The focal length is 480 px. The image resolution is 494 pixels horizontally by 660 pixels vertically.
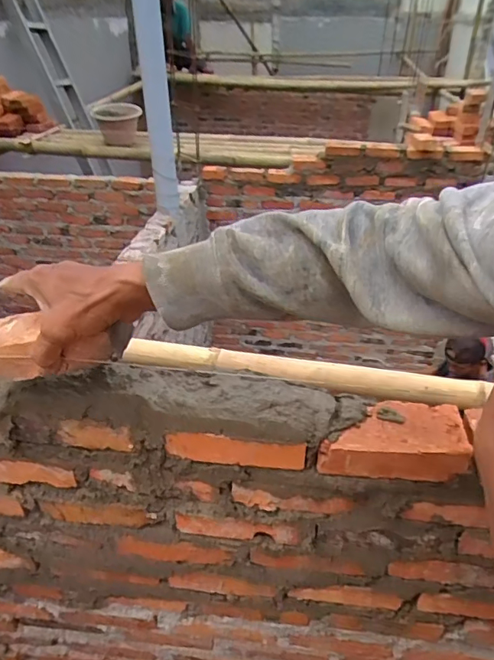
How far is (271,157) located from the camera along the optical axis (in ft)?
9.18

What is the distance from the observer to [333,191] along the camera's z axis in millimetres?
2441

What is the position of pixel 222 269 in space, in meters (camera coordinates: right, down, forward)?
(-0.020, -0.050, 0.404)

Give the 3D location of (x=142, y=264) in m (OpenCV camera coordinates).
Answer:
(-0.091, -0.057, 0.429)

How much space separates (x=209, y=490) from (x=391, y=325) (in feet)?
1.11

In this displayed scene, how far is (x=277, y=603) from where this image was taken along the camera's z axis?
27.22 inches

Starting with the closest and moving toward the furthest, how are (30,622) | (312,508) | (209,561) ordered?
(312,508), (209,561), (30,622)

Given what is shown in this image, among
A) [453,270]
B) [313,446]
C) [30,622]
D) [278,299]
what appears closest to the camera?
[453,270]

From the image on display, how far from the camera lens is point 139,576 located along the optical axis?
69.3 cm

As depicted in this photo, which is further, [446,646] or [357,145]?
[357,145]

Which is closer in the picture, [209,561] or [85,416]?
[85,416]

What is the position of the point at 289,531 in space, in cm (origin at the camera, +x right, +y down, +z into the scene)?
(5.3, 24.8, 59.6)

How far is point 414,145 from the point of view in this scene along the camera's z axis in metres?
2.17

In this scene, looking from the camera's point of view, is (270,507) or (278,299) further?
(270,507)

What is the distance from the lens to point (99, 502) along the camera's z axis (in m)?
0.61

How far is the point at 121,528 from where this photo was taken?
63.8 centimetres

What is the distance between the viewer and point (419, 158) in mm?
2185

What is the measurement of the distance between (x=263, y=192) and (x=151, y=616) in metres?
2.10

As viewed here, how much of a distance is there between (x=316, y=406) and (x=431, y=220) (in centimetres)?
28.7

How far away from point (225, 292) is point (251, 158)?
100.94 inches

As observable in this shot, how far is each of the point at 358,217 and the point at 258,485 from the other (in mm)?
332

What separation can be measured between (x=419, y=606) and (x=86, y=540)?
0.46 m

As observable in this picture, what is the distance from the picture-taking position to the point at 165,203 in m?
2.20
